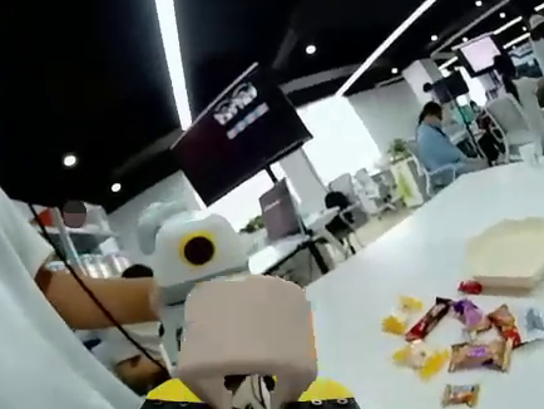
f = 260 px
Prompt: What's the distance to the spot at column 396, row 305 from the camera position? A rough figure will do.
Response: Somewhere near 0.43 metres.

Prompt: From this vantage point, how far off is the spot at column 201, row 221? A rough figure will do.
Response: The depth is 0.19 metres.

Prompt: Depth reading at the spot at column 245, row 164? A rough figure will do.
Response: Approximately 1.06 metres.

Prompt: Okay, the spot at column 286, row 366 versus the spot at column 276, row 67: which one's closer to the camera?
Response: The spot at column 286, row 366 is closest.

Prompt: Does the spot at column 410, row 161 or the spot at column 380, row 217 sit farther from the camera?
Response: the spot at column 380, row 217

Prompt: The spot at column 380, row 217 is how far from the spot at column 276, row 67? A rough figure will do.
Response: I get 2.94 metres.

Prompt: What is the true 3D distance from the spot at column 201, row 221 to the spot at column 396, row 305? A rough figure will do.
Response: roughly 0.41 metres

